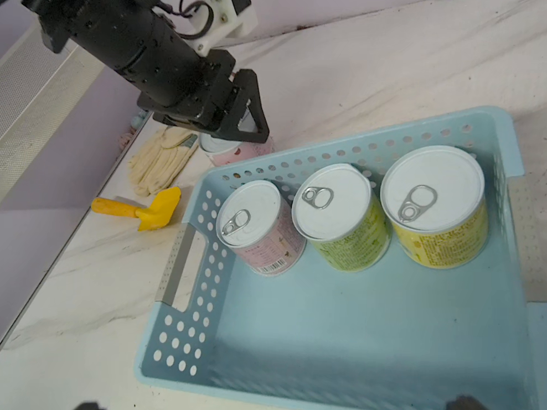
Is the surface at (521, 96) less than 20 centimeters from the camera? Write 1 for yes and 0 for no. 0
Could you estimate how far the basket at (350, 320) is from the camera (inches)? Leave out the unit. 13.0
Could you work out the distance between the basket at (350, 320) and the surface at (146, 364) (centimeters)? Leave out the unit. 17.9
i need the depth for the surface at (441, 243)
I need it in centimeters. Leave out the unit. 28.3
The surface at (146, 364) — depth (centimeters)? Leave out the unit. 31.6
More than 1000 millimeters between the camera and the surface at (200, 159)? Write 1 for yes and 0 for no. 0
